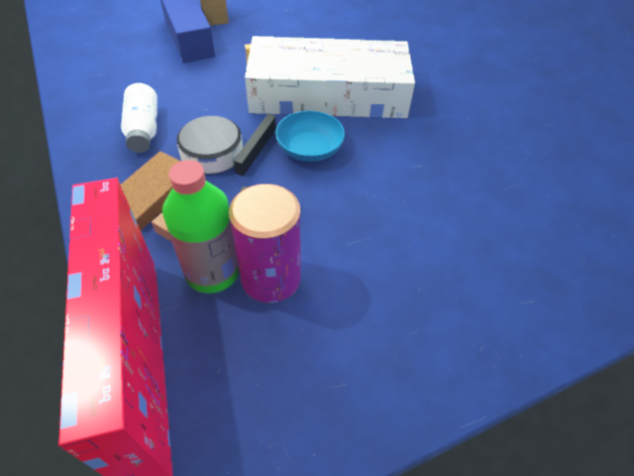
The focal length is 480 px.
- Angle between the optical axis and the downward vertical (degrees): 38
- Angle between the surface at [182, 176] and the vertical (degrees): 90
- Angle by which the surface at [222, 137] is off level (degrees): 0
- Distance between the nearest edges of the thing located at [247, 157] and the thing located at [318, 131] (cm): 1.4
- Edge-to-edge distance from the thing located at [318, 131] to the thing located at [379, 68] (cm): 2.6
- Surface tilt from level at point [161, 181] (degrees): 0
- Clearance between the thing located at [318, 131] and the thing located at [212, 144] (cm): 4.6
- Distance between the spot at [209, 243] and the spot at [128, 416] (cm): 18.4
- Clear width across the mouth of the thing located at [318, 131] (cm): 9.1
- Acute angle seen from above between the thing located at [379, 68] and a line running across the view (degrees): 1
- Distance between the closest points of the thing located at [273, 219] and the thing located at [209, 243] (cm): 0.5
